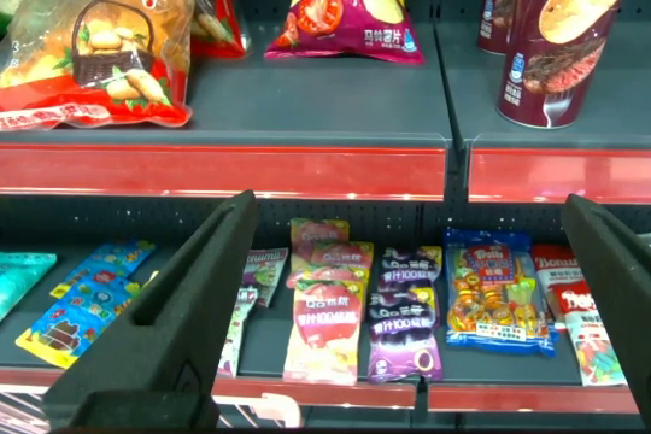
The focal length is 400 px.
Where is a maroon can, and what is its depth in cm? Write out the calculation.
Position in the image: (561, 28)
Opposite edges: (507, 50), (593, 67)
Size in pixels = √((593 − 507)² + (67 − 50)²) = 88 px
Real size ≈ 6.3 cm
Depth = focal length × real size ÷ size in pixels = 400 × 6.3 ÷ 88 = 28.6 cm
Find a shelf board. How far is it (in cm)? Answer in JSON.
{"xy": [317, 128], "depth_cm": 31.1}
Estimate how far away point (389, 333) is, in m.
0.618
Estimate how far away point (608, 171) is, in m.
0.297
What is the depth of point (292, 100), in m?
0.353
